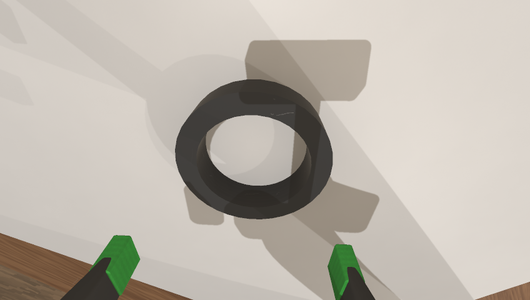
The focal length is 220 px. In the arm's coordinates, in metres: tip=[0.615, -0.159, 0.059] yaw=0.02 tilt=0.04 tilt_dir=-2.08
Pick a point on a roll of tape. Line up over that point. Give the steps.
Roll of tape: pixel (243, 194)
Spot straight below the gripper: (249, 154)
Gap right in the picture ~ -0.004 m
Gap up in the picture ~ -0.031 m
Picture right, in the arm's axes = (cos(yaw), sin(yaw)) = (cos(0.02), sin(0.02)) = (1.000, 0.020)
Picture up, in the arm's axes = (-sin(yaw), cos(yaw)) = (-0.020, 1.000)
Move = gap right * picture right + gap up * picture up = -0.004 * (1.000, 0.020) + (-0.031) * (-0.020, 1.000) = (-0.003, -0.031) m
New position = tip + move = (0.615, -0.159) + (-0.003, -0.031) = (0.612, -0.190) m
Length of the move = sqrt((-0.003)**2 + (-0.031)**2) = 0.031 m
Lined up to begin with (within 0.02 m)? 0.031 >= 0.02, so no
